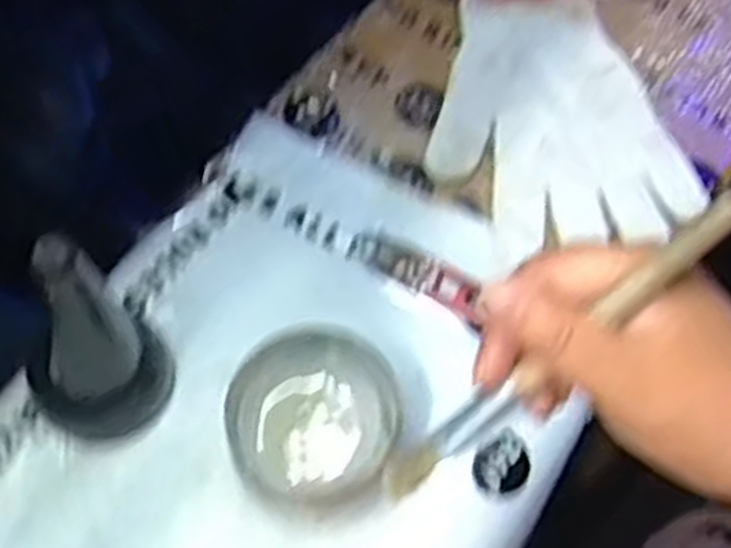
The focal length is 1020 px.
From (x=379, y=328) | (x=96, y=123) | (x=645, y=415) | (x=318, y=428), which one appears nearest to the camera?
(x=645, y=415)

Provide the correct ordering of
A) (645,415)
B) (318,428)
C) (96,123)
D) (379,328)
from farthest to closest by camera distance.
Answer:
(96,123), (379,328), (318,428), (645,415)

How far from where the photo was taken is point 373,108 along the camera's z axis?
2.010ft

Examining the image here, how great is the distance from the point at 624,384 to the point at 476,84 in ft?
1.088

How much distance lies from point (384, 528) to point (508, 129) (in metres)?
0.249

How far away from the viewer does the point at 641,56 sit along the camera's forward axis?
0.664 m

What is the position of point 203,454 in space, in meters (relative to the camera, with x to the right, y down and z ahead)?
(-0.080, 0.090, 0.512)

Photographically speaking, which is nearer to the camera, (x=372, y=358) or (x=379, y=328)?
(x=372, y=358)

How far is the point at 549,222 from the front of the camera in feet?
1.916

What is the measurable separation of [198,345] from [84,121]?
17.2 centimetres

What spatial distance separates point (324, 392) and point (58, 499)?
13.8 cm

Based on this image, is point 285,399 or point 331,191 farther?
point 331,191

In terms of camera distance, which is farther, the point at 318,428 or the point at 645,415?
the point at 318,428

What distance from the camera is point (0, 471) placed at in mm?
504

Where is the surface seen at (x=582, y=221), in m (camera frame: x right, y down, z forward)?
(0.125, -0.030, 0.583)

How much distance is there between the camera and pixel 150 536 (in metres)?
0.497

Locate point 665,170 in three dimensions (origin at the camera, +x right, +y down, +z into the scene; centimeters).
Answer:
(17.8, -6.1, 59.8)

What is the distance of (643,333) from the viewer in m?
0.327

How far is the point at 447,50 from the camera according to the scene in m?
0.634

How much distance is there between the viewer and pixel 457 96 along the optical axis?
616 mm

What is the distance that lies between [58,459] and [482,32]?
35.4 cm

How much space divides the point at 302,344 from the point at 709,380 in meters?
0.219

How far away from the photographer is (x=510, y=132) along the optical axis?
60.4 cm
